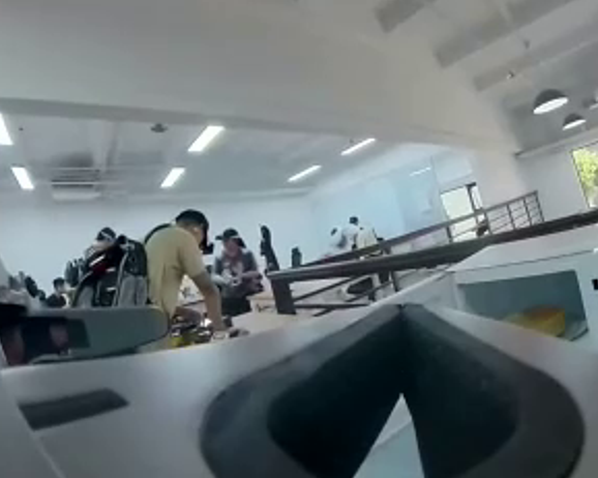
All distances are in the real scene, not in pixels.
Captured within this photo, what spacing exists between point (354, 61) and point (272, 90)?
124.9cm

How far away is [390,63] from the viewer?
11.277 feet

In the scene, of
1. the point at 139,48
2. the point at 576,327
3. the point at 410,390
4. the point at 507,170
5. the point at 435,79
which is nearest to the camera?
the point at 410,390

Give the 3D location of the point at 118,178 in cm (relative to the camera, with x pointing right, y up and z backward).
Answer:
(-333.3, 92.5, -569.3)

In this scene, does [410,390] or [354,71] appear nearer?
[410,390]

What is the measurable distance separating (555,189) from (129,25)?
20.772 ft

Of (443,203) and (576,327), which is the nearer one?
(576,327)

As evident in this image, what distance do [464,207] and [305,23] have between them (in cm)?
407.8

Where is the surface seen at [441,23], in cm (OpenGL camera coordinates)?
(179.5, 287.2, -320.2)

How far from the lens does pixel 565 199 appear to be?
4165 mm

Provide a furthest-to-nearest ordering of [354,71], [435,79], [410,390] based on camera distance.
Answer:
[435,79]
[354,71]
[410,390]

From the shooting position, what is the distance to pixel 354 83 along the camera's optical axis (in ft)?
10.095

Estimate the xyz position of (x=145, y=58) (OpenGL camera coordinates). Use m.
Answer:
(-1.140, 1.149, -1.958)

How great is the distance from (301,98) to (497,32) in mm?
3164

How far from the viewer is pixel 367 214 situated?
5.569 m

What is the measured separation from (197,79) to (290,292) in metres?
1.668

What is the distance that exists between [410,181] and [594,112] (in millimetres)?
3881

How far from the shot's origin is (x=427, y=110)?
12.281ft

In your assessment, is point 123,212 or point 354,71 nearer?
point 354,71

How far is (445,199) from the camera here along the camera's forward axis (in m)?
5.112

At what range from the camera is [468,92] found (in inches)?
174.26

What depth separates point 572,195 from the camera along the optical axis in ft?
13.419

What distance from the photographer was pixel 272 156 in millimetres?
5689
